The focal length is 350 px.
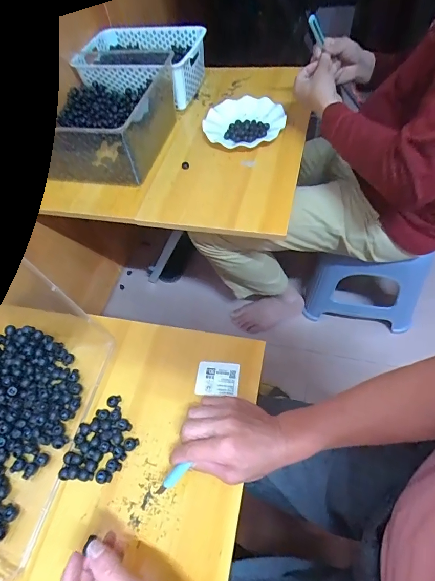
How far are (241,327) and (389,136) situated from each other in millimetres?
669

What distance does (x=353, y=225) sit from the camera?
69.9 centimetres

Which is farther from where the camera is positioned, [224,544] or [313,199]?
[313,199]

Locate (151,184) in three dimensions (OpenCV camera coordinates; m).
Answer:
(-0.138, -0.221, 0.729)

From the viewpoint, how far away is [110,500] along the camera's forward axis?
42.2 centimetres

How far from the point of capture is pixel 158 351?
0.52m

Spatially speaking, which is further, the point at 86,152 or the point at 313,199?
the point at 86,152

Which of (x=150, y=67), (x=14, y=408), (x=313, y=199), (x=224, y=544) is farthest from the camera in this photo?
(x=150, y=67)

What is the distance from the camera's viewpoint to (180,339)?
530mm

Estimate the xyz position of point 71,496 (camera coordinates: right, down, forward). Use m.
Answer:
(-0.180, 0.255, 0.432)

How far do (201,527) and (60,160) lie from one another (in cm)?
77.3

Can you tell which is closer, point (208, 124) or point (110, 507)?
point (110, 507)

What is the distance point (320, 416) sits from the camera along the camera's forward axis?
42.2 centimetres

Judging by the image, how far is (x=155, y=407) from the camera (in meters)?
0.48

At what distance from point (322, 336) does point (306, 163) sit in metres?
0.50

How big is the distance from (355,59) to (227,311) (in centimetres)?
71.5

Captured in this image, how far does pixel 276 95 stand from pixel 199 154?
282 mm

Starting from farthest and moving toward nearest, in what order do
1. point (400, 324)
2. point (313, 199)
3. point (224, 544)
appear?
point (400, 324) → point (313, 199) → point (224, 544)

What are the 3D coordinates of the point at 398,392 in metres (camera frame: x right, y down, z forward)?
(0.206, 0.116, 0.397)

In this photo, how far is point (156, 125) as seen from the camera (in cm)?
84.5

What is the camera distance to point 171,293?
1166 millimetres

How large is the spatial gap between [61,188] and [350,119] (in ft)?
2.00

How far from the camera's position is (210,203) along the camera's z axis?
2.279ft
